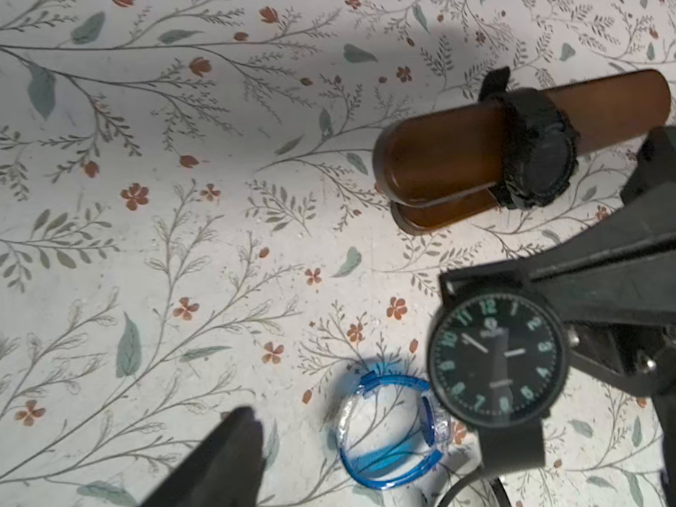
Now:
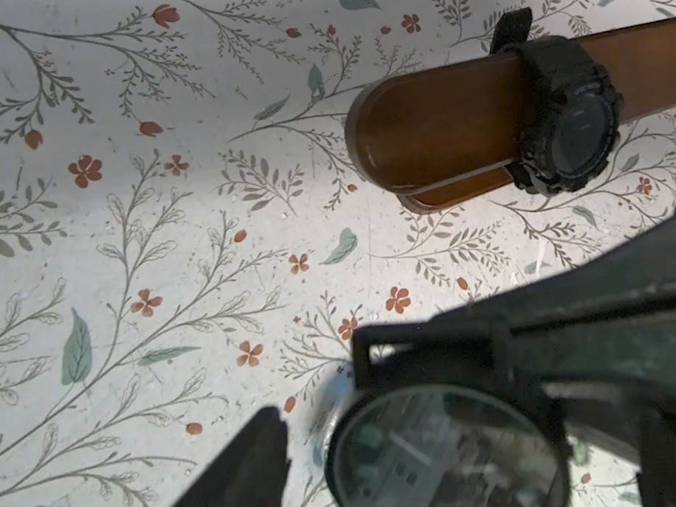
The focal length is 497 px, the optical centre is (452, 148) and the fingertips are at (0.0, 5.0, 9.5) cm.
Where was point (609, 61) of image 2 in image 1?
[569, 107]
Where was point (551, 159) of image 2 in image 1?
[527, 180]
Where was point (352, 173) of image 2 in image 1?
[356, 199]
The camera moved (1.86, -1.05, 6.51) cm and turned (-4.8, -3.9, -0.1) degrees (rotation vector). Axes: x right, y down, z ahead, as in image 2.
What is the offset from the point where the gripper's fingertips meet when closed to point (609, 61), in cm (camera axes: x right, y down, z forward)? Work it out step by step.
Same point in image 1: (569, 107)
Lens distortion: small
Without the rotation = (569, 107) rotated by (4.8, 3.9, 0.1) degrees = (607, 64)
Disparity in y = 64 - 61 = 3 px, too small to triangulate
Depth by eye: about 24.3 cm
Right of the camera: about 7.7 cm
Down from the camera: about -4.0 cm
Offset = (right, down, depth) - fingertips = (7.7, -4.0, 24.3) - (0.0, 5.0, 9.5) = (7.7, -9.0, 14.8) cm
Would the fingertips close on that exact spot? no
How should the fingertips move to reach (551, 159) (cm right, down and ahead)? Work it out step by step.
Same point in image 1: (527, 180)
Lens distortion: small, but non-square pixels can throw off triangulation
Depth by eye: about 21.4 cm
Right of the camera = (x - centre x) * depth / focal length = (551 - 452) * 21.4 / 497 = 4.3 cm
Down from the camera = (y - centre y) * depth / focal length = (159 - 148) * 21.4 / 497 = 0.5 cm
Offset = (right, down, depth) - fingertips = (4.3, 0.5, 21.4) - (0.0, 5.0, 9.5) = (4.3, -4.5, 11.9) cm
Would the fingertips close on that exact spot? no
